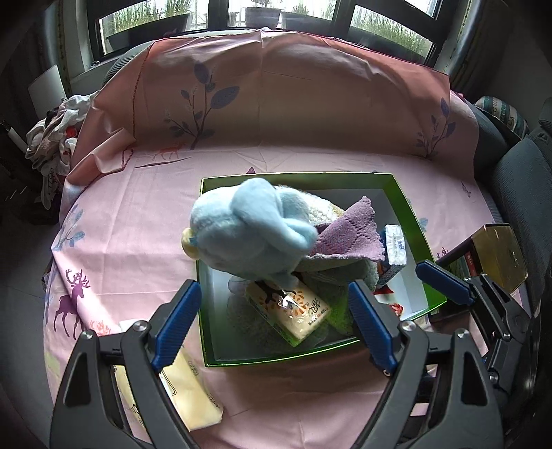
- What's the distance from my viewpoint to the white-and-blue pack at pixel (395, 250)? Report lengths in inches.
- 8.2 inches
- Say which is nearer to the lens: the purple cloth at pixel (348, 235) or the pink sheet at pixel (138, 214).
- the purple cloth
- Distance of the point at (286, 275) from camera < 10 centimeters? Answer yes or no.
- no
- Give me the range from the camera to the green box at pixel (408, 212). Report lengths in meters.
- 0.249 meters
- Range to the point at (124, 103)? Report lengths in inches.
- 11.6 inches
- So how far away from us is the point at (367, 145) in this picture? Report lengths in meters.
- 0.426 meters
